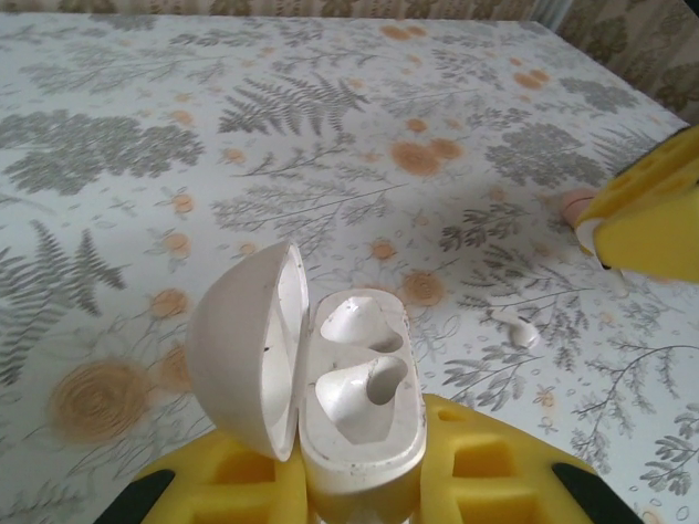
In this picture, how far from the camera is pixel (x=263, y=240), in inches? ~10.9in
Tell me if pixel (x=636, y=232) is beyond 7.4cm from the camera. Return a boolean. true
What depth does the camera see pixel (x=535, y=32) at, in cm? ~69.5cm
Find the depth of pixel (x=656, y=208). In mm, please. ~135mm
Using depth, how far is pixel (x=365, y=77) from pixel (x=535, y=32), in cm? ~41.9cm
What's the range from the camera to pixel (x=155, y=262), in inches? ~9.8in
